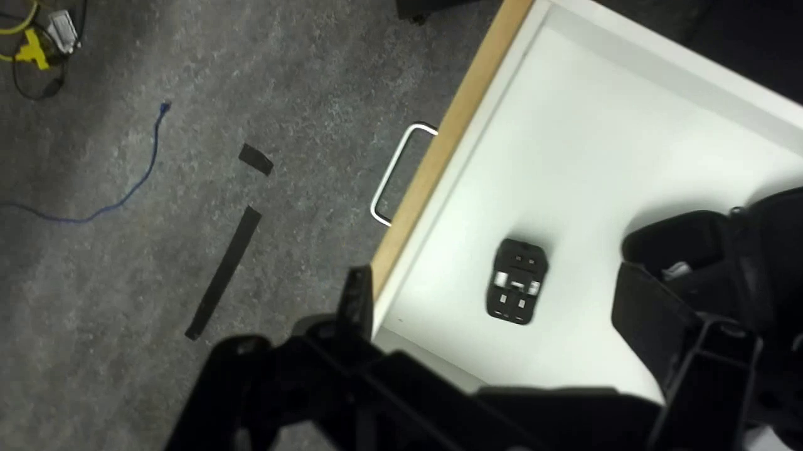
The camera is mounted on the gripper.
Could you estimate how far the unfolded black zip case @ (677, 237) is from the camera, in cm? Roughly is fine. 45
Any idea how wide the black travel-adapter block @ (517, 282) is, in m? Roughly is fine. 0.05
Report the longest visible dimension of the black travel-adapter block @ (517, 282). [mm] 83
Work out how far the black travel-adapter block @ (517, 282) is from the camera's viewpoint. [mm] 464
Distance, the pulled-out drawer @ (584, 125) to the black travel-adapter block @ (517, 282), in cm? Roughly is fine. 17
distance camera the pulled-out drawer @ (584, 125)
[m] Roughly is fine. 0.45
